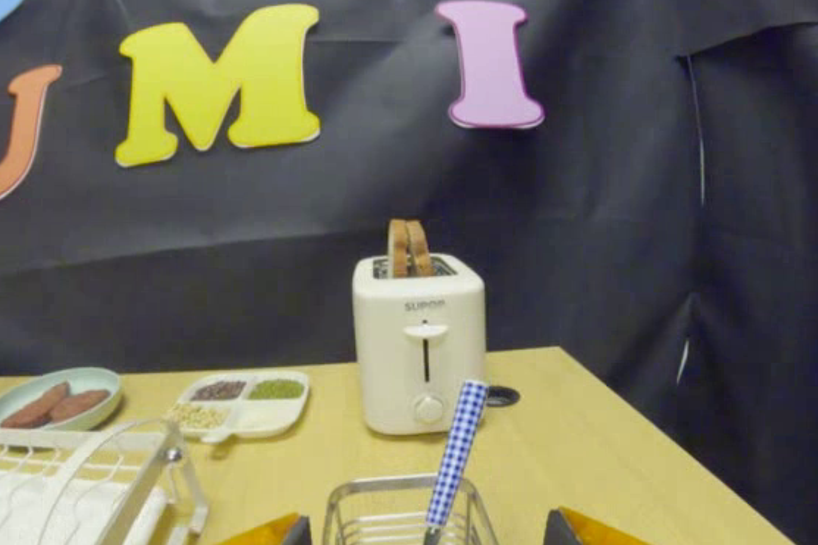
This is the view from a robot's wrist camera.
farthest of the white toaster located at (414, 310) and the small divided tray located at (219, 410) - The small divided tray.
the white toaster located at (414, 310) breadth - 11.9 centimeters.
